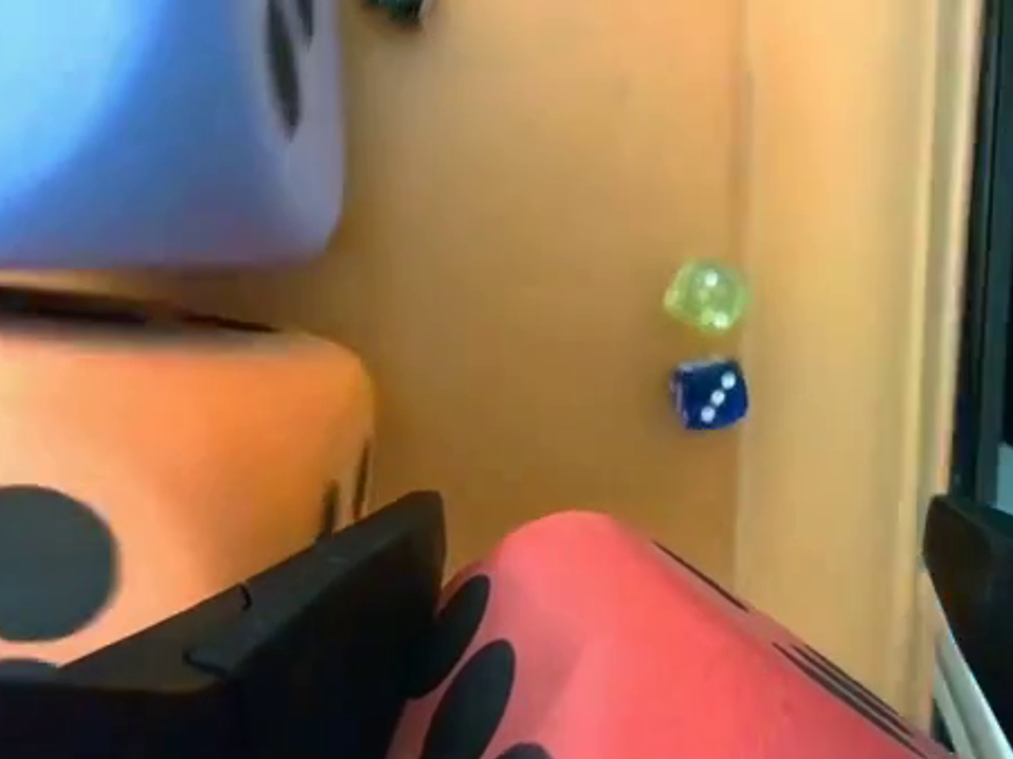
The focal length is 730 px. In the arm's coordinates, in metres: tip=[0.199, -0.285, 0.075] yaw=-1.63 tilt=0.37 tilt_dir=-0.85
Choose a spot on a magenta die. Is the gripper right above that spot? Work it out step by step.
Magenta die: pixel (657, 670)
Spot straight below the gripper: (684, 535)
Gap right in the image ≈ -0.019 m
Gap up in the image ≈ 0.002 m
Image right, in the arm's axes = (cos(yaw), sin(yaw)) = (cos(-1.63), sin(-1.63)) = (-0.059, -0.998)
Image up, in the arm's axes = (-sin(yaw), cos(yaw)) = (0.998, -0.059)
Move = gap right × image right + gap up × image up = -0.019 × (-0.059, -0.998) + 0.002 × (0.998, -0.059) = (0.003, 0.019) m
Goal = tip + move = (0.199, -0.285) + (0.003, 0.019) = (0.202, -0.266) m
Length of the move = √(0.003² + 0.019²) = 0.019 m
Lined up (within 0.02 m)? 0.019 < 0.02, so yes
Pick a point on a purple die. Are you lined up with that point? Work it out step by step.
Purple die: pixel (108, 124)
Spot straight below the gripper: (684, 535)
Gap right in the image ≈ -0.067 m
Gap up in the image ≈ 0.052 m
Image right, in the arm's axes = (cos(yaw), sin(yaw)) = (cos(-1.63), sin(-1.63)) = (-0.059, -0.998)
Image up, in the arm's axes = (-sin(yaw), cos(yaw)) = (0.998, -0.059)
Move = gap right × image right + gap up × image up = -0.067 × (-0.059, -0.998) + 0.052 × (0.998, -0.059) = (0.056, 0.064) m
Goal = tip + move = (0.199, -0.285) + (0.056, 0.064) = (0.255, -0.221) m
Length of the move = √(0.056² + 0.064²) = 0.085 m
Lined up (within 0.02 m)? 0.085 ≥ 0.02, so no
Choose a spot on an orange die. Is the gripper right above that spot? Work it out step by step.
Orange die: pixel (108, 484)
Spot straight below the gripper: (684, 535)
Gap right in the image ≈ -0.069 m
Gap up in the image ≈ 0.016 m
Image right, in the arm's axes = (cos(yaw), sin(yaw)) = (cos(-1.63), sin(-1.63)) = (-0.059, -0.998)
Image up, in the arm's axes = (-sin(yaw), cos(yaw)) = (0.998, -0.059)
Move = gap right × image right + gap up × image up = -0.069 × (-0.059, -0.998) + 0.016 × (0.998, -0.059) = (0.020, 0.068) m
Goal = tip + move = (0.199, -0.285) + (0.020, 0.068) = (0.219, -0.217) m
Length of the move = √(0.020² + 0.068²) = 0.071 m
Lined up (within 0.02 m)? 0.071 ≥ 0.02, so no
